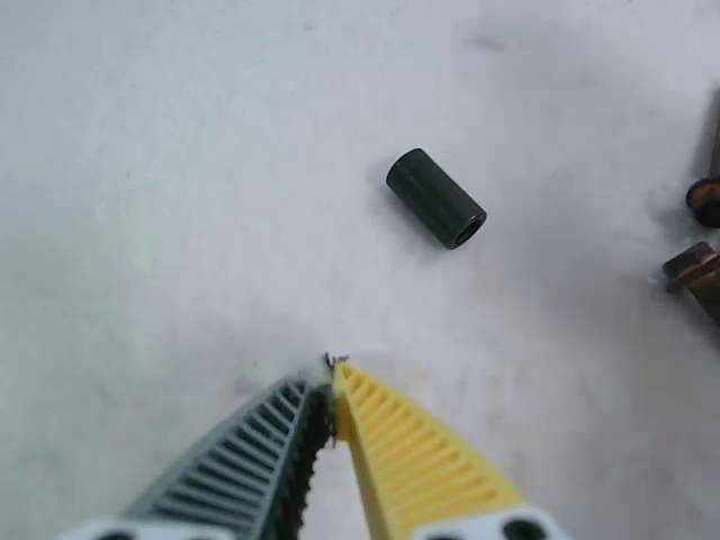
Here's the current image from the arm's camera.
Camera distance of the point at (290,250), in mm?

186 millimeters

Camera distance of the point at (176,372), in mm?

167 millimeters

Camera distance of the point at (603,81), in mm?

221 millimeters

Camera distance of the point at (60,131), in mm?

209 millimeters

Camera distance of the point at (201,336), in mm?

172 millimeters

